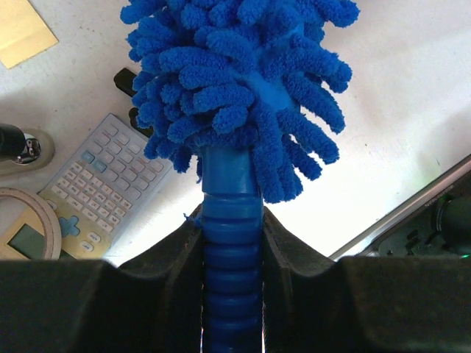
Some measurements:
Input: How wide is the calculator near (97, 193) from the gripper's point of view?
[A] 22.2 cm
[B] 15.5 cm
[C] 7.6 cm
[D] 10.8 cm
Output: C
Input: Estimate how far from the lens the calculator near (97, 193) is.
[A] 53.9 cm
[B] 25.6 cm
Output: B
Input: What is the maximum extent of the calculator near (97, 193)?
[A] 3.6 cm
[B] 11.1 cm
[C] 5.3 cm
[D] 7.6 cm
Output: B
